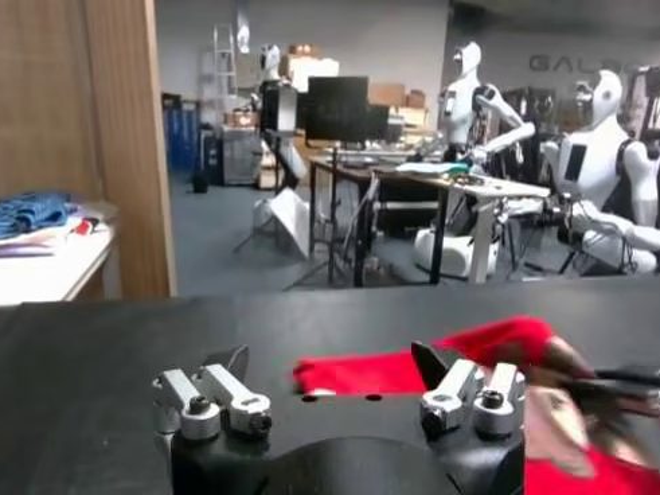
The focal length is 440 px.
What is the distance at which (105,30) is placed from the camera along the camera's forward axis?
3.447ft

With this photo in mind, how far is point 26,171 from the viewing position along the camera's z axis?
3.959ft

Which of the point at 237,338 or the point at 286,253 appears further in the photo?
the point at 286,253

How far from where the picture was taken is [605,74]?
1.837 meters

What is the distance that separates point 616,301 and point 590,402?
0.394 m

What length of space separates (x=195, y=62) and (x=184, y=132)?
1066 millimetres

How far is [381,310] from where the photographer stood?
62.4 cm

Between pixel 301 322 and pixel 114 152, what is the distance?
2.849 ft

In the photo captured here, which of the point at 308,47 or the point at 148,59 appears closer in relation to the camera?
the point at 148,59

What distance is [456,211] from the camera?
3201 millimetres

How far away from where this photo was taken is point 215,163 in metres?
6.298

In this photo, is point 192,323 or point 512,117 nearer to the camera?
point 192,323

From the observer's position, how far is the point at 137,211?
107.1cm

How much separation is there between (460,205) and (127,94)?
2.565 m

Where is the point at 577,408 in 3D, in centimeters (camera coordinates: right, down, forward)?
(20.2, 13.2, 36.6)

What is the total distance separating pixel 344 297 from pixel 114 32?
846mm

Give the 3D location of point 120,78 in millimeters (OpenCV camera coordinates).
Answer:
(-500, -401, 1028)

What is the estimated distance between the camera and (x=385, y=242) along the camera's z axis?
147.13 inches

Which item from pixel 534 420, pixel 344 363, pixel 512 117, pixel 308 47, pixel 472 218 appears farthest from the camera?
pixel 308 47

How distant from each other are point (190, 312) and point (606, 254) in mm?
1927

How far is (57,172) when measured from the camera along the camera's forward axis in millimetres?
1244

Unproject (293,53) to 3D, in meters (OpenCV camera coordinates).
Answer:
(-0.568, -2.991, 6.784)

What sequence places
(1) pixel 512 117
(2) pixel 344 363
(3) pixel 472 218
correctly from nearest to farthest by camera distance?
(2) pixel 344 363, (1) pixel 512 117, (3) pixel 472 218
